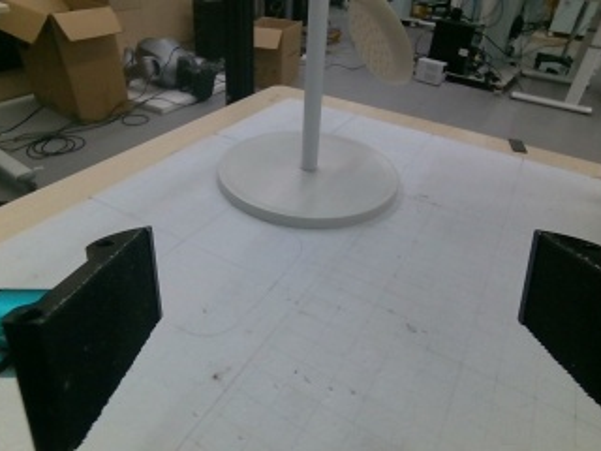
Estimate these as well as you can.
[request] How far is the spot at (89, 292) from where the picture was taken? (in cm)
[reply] It's roughly 6.7 cm from the lens.
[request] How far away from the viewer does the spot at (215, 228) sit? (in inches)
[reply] Maybe 15.3 in.
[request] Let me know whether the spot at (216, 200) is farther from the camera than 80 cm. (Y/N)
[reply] N
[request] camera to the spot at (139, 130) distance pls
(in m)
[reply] The depth is 1.955 m.
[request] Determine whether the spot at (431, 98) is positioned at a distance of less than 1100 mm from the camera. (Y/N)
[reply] N
